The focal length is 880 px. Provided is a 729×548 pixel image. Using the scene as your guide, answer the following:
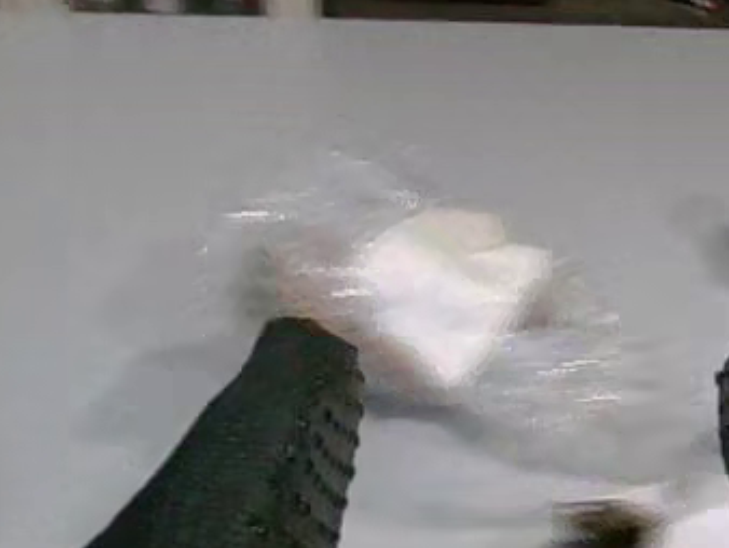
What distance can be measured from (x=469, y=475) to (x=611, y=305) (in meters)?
0.100

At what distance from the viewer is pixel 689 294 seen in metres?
0.305

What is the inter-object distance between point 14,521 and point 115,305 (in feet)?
0.304

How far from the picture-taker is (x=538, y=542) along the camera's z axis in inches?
8.10

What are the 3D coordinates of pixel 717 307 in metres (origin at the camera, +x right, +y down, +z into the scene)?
(0.125, 0.012, 0.298)

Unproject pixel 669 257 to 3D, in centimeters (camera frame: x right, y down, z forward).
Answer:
(11.7, -0.6, 32.7)

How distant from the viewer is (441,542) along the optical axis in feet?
0.680

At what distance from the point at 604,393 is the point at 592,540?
0.193 feet

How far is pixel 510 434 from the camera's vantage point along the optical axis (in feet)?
0.787

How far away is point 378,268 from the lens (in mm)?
224

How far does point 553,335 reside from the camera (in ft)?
0.825

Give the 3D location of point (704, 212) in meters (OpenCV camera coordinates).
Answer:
(0.146, -0.026, 0.363)

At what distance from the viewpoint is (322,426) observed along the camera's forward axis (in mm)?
85

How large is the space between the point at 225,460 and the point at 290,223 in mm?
159

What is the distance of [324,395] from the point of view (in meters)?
0.086

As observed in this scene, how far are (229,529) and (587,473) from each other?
0.583 feet

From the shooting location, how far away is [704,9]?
3.531 ft
